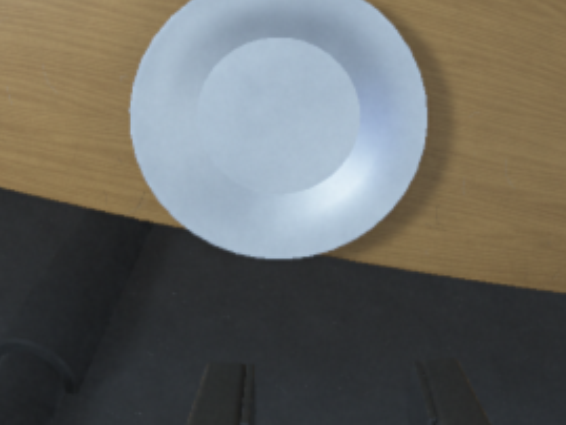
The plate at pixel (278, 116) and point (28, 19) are 0.187 meters apart.
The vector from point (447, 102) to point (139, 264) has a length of 0.441 meters.
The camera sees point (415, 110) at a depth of 0.343 meters.
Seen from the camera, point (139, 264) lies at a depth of 0.665 meters.
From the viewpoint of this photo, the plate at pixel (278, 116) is 0.363 meters away.
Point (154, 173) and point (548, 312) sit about 0.648 meters from each other.
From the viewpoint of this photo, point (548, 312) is 0.757 meters away.
